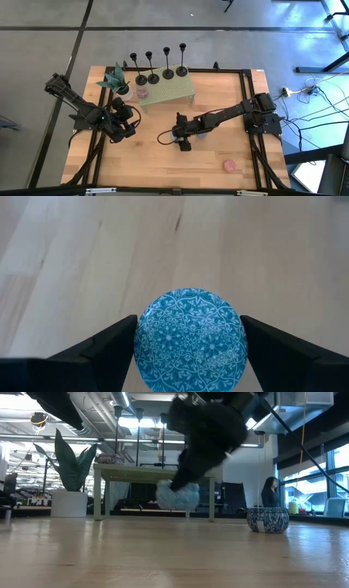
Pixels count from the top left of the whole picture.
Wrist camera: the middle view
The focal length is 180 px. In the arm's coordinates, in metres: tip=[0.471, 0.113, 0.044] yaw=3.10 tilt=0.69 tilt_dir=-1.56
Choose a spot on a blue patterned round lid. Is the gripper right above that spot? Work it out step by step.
Blue patterned round lid: pixel (191, 337)
Spot straight below the gripper: (190, 323)
Error right in the image ~ 0.000 m
Error up in the image ~ -0.009 m
Image right, in the arm's axes = (cos(yaw), sin(yaw)) = (cos(3.10), sin(3.10)) = (-0.999, 0.042)
Image up, in the arm's axes = (-sin(yaw), cos(yaw)) = (-0.042, -0.999)
Move = error right * image right + error up * image up = 0.000 * (-0.999, 0.042) + (-0.009) * (-0.042, -0.999) = (0.000, 0.009) m
Target = tip + move = (0.471, 0.113) + (0.000, 0.009) = (0.471, 0.122) m
Length of the move = sqrt(0.000**2 + 0.009**2) = 0.009 m
Lined up (within 0.02 m)? 0.009 < 0.02, so yes
